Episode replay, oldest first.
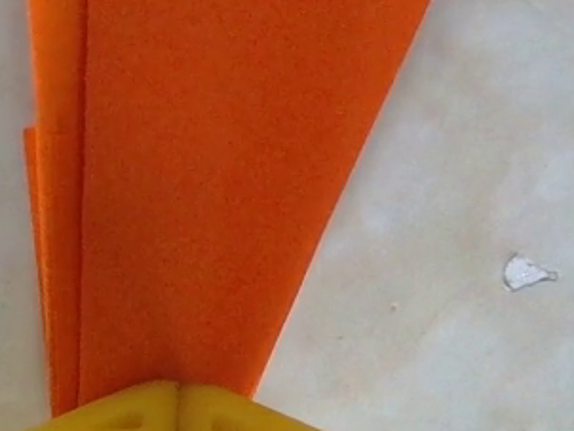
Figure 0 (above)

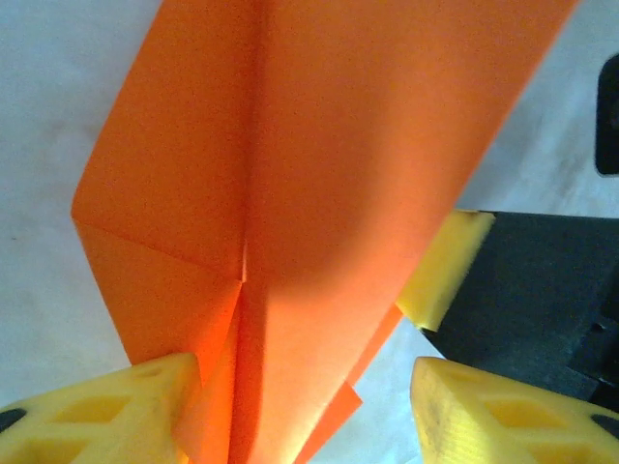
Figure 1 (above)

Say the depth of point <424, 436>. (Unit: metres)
approximately 0.085 m
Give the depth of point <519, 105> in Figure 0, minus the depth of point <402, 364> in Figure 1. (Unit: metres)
-0.048 m
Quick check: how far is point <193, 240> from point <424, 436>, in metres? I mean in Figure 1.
approximately 0.070 m
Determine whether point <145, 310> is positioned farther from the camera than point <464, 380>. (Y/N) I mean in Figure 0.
N
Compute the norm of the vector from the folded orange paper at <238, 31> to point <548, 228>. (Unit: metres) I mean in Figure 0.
approximately 0.066 m
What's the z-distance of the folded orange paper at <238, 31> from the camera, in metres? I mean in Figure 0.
approximately 0.081 m
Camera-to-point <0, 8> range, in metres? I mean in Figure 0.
approximately 0.070 m
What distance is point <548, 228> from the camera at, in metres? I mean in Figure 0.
approximately 0.124 m
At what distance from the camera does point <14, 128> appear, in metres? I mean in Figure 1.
approximately 0.076 m
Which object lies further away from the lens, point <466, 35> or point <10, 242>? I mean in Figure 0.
point <466, 35>
